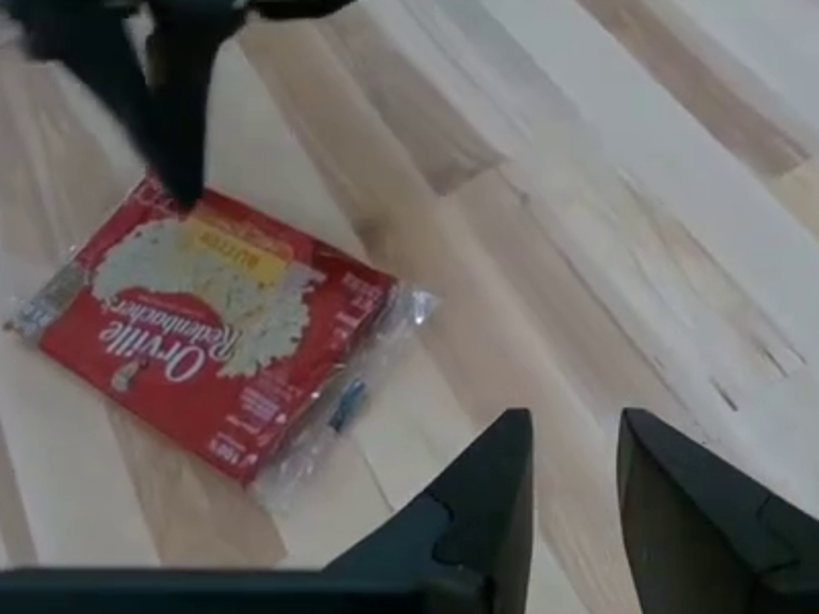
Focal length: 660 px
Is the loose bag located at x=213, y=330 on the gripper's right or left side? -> left
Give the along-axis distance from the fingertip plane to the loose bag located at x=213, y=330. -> roughly 183 mm
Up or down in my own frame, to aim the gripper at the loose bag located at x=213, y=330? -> down
